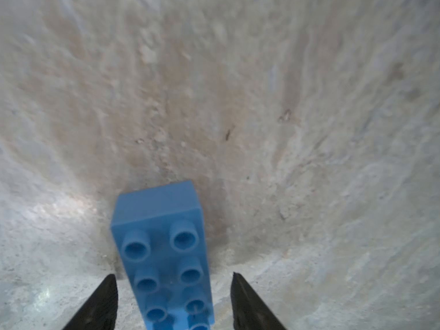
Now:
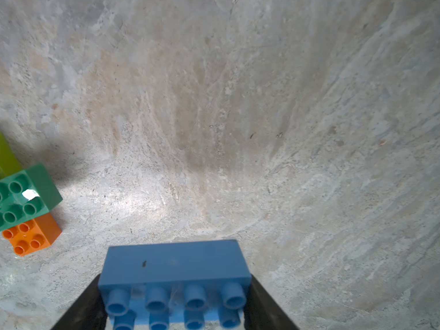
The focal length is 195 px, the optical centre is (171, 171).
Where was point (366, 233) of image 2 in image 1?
out of view
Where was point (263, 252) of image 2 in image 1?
[290, 298]
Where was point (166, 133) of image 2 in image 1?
[56, 182]
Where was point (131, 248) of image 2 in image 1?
moved
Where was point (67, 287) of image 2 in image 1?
out of view
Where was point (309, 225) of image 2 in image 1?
[360, 244]
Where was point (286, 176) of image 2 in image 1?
[311, 186]
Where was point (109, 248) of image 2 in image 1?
moved
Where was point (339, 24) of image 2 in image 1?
out of view
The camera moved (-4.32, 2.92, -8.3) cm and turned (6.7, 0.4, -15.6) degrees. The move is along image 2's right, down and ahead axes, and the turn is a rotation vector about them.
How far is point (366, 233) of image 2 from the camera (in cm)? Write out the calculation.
Match in image 1: out of view, so can't triangulate
Depth by eye ≈ 18.7 cm
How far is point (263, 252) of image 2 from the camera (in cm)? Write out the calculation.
Match in image 1: (290, 298)
Lens distortion: small, but non-square pixels can throw off triangulation
Depth by eye ≈ 19.4 cm
